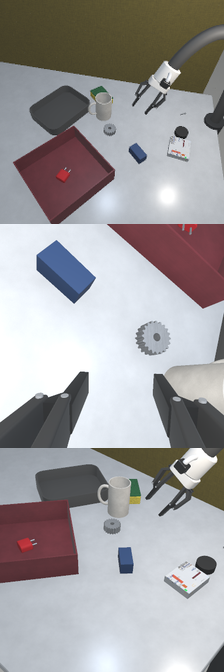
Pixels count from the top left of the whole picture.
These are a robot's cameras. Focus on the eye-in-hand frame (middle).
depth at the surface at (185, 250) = 294 mm
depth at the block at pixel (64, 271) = 246 mm
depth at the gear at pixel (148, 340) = 290 mm
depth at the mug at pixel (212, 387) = 218 mm
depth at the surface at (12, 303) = 252 mm
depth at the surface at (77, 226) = 308 mm
